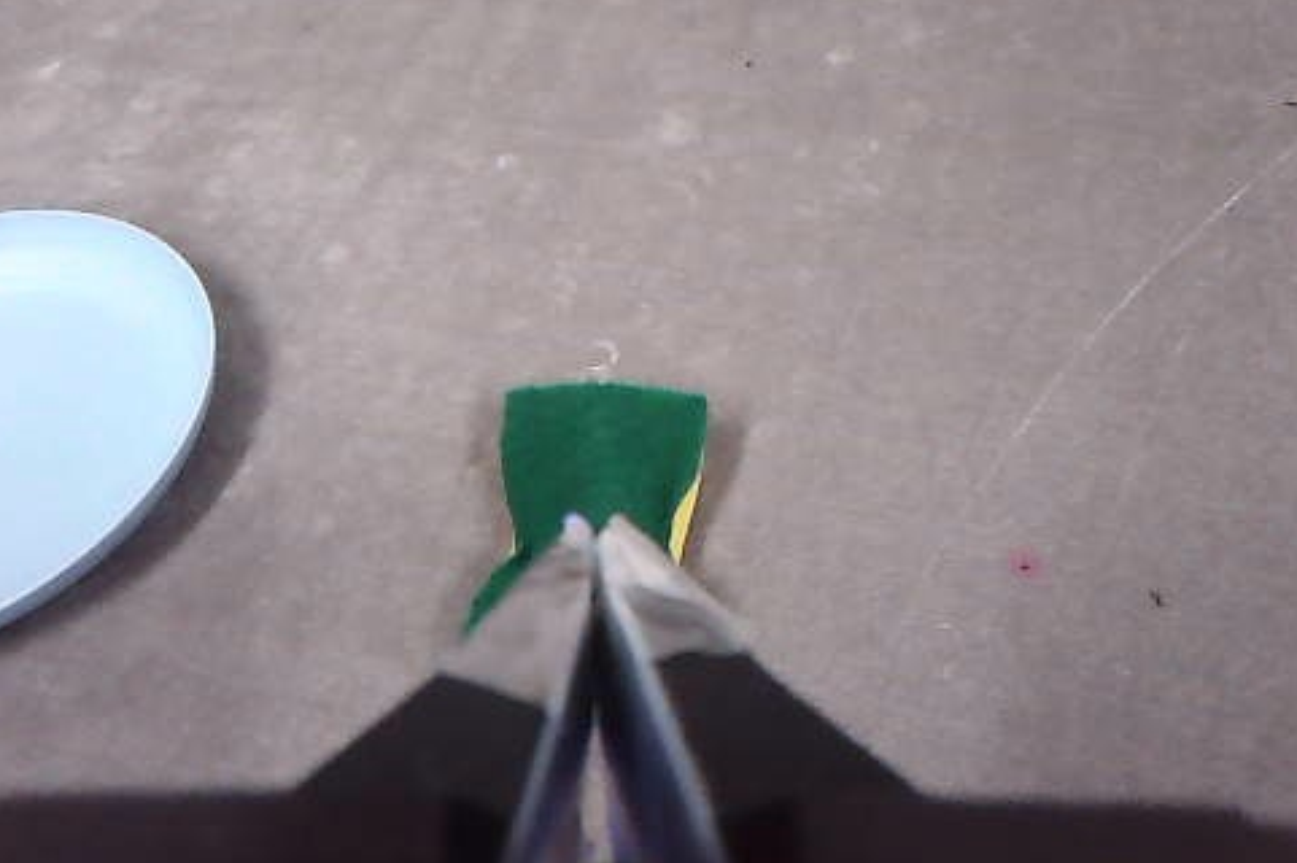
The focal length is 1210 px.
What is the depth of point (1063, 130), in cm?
50.9
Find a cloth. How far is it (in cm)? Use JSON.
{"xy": [602, 459], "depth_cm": 37.6}
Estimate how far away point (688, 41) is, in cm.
57.8
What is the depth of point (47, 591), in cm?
37.8
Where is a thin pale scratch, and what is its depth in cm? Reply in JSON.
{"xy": [1217, 214], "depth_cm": 46.9}
